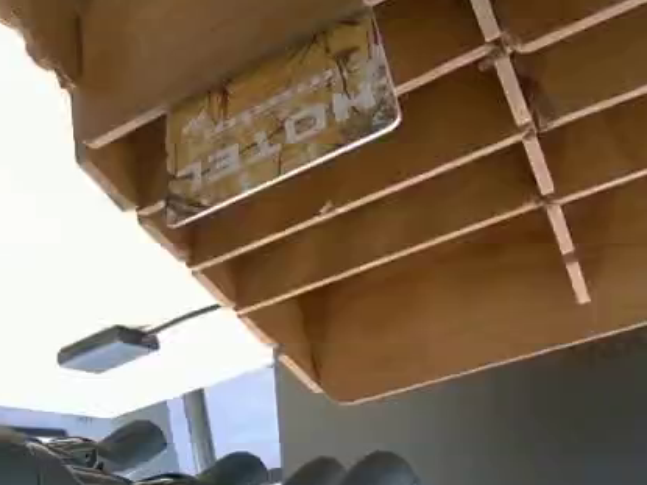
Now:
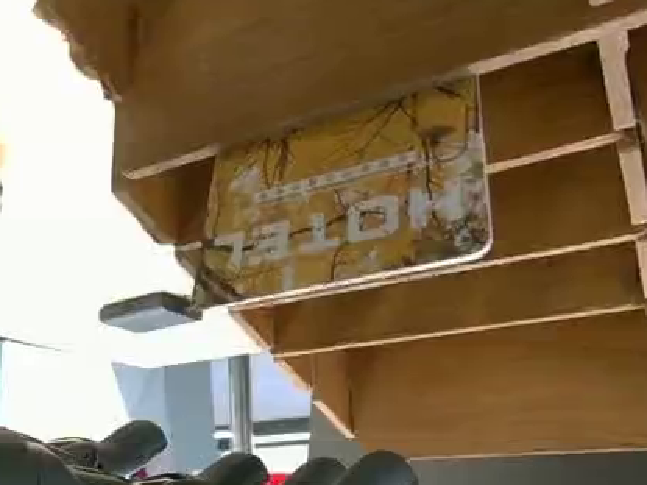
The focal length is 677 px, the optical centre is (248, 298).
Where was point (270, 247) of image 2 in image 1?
[225, 165]
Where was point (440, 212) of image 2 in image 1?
[358, 106]
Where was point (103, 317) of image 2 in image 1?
[61, 360]
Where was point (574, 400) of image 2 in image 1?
[506, 313]
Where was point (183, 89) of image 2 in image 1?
[129, 66]
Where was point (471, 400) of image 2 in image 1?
[419, 333]
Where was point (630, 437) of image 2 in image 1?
[558, 334]
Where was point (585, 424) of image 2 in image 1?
[519, 332]
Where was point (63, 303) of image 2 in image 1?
[21, 352]
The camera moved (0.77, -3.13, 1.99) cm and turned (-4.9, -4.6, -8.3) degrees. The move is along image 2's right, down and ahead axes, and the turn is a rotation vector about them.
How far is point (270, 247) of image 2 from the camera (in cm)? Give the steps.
In image 1: (225, 165)
Lens distortion: small
With the camera's turn undone = (225, 165) rotated by (4.9, 4.6, 8.3) degrees = (303, 106)
Parallax in y = 106 − 247 = -141 px
Pixels from centre = 106 − 298 = -192 px
Depth = (focal length × move down − pixels from centre × move ahead) ÷ parallax = (677 × (-3.13) − (-192) × 1.99) ÷ (-141) = (-2119.01 − (-382.08)) ÷ (-141) = -1736.93 ÷ (-141) = 12.3 cm
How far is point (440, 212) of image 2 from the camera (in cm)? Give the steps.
In image 1: (358, 106)
Lens distortion: small
With the camera's turn undone = (358, 106) rotated by (4.9, 4.6, 8.3) degrees = (451, 61)
Parallax in y = 61 − 212 = -151 px
Pixels from centre = 61 − 298 = -237 px
Depth = (focal length × move down − pixels from centre × move ahead) ÷ parallax = (677 × (-3.13) − (-237) × 1.99) ÷ (-151) = (-2119.01 − (-471.63)) ÷ (-151) = -1647.38 ÷ (-151) = 10.9 cm
